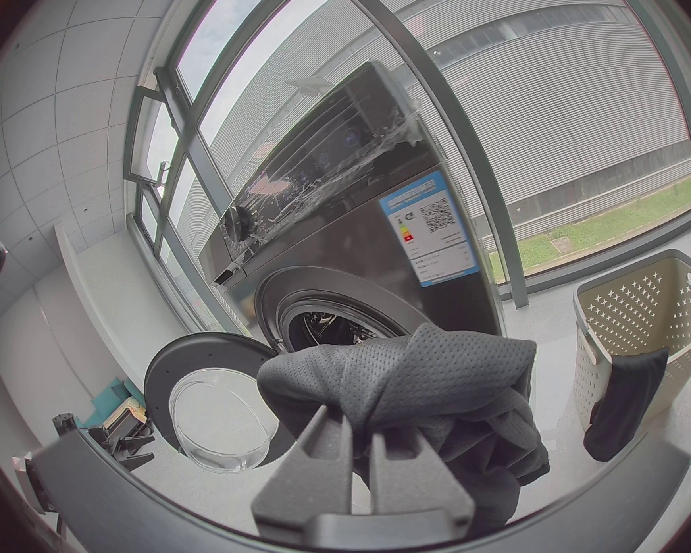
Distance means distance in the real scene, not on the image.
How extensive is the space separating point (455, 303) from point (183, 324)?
410.9 cm

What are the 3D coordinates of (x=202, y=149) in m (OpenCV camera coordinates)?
(-1.129, -0.981, 1.251)

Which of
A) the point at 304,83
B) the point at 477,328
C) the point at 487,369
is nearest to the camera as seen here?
the point at 487,369

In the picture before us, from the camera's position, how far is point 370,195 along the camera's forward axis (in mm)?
198

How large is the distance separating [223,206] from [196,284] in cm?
147.7

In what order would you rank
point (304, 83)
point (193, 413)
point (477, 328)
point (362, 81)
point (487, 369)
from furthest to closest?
1. point (304, 83)
2. point (193, 413)
3. point (477, 328)
4. point (362, 81)
5. point (487, 369)

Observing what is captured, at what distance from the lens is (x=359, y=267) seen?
253mm

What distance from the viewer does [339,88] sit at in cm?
15.6

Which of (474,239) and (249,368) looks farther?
(249,368)

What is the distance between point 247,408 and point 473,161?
40.99 inches

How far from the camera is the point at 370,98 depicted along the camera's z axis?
146 millimetres

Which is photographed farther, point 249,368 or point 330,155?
point 249,368

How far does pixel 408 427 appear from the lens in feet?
0.221

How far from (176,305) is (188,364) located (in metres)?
3.563

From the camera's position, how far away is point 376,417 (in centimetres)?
6.8

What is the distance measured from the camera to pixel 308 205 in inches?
9.14

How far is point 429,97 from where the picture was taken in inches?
22.03

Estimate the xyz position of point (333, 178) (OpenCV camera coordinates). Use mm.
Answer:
(-13, -100, 197)

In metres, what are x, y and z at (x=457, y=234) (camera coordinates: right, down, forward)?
(0.108, -0.041, 0.179)

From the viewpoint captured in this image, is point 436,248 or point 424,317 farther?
point 424,317

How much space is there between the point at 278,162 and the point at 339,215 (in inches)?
4.15

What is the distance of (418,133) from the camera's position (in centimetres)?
14.6

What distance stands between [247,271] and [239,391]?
309 mm
